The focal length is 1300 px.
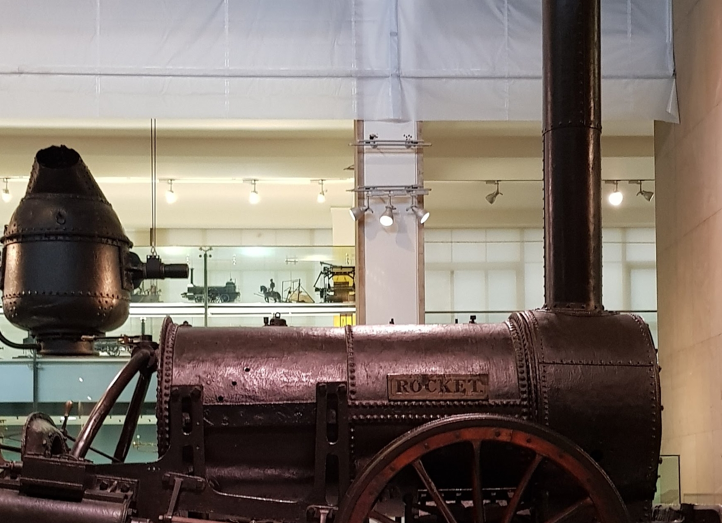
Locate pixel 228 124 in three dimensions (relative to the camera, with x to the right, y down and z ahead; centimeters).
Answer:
(-139, -144, 1379)

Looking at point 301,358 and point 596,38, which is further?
point 596,38

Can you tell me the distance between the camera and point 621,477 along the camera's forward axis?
5787 millimetres

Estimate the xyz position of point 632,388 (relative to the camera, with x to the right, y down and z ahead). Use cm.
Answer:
(119, 56, 571)

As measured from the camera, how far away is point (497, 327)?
5.97 metres

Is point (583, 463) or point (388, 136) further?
point (388, 136)

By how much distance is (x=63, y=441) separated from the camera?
20.0 ft

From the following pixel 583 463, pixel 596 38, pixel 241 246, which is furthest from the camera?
pixel 241 246

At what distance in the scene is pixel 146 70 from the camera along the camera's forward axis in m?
11.5

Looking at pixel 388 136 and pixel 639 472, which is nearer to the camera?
pixel 639 472

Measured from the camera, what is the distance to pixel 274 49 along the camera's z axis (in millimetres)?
11567

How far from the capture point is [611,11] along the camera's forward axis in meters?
11.6

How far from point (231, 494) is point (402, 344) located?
1.01 metres

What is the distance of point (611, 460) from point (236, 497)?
166cm

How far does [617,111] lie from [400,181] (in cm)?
198

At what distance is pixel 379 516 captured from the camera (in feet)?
17.8

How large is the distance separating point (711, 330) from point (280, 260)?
13.7ft

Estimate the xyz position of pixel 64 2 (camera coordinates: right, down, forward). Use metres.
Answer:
(-2.59, -2.26, 11.51)

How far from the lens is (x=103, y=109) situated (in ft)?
37.5

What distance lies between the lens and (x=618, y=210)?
1795 centimetres

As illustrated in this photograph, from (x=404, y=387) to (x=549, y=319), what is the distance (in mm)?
755

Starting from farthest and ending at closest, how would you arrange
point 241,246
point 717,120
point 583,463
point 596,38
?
point 241,246, point 717,120, point 596,38, point 583,463

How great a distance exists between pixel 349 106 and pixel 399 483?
6.29 meters
